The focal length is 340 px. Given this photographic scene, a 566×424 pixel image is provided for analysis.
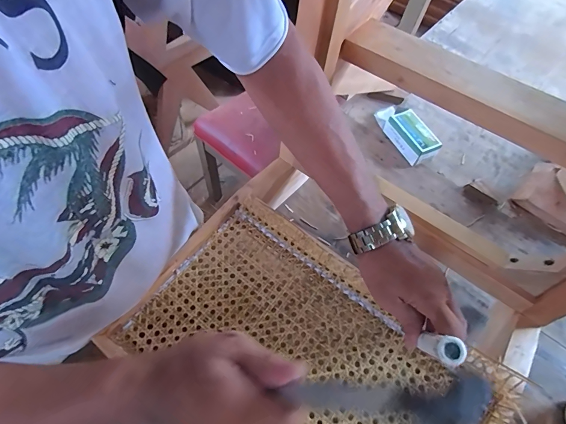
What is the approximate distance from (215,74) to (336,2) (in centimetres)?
165.1

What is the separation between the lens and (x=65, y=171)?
22.0 cm

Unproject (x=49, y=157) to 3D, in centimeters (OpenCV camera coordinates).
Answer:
(-14.1, -3.3, 20.9)

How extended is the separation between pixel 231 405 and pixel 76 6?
25.7 cm

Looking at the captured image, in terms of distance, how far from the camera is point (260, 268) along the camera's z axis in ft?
1.70

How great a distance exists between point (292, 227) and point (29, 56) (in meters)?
0.39

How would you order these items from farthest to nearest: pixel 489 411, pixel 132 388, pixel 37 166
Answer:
pixel 489 411, pixel 132 388, pixel 37 166

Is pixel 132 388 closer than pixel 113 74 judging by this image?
No

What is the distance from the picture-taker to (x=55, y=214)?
0.770 feet

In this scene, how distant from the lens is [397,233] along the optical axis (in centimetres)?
36.3

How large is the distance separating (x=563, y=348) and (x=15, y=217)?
796 mm

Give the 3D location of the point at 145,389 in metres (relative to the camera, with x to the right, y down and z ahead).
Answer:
(-0.105, 0.136, 0.263)

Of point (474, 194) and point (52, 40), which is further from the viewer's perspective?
point (474, 194)

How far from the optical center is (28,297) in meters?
0.26

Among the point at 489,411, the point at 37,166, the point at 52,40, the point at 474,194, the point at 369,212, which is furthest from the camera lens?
the point at 474,194

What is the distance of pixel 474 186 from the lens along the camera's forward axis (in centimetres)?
75.9

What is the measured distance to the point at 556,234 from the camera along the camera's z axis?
2.333 ft

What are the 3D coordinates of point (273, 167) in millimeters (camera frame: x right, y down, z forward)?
(-16, -80, 617)

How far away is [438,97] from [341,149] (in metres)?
0.21

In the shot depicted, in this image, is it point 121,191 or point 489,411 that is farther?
point 489,411

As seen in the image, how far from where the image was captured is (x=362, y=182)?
35.5cm

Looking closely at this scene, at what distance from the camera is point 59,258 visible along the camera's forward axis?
0.819ft

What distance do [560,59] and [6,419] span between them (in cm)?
151.3
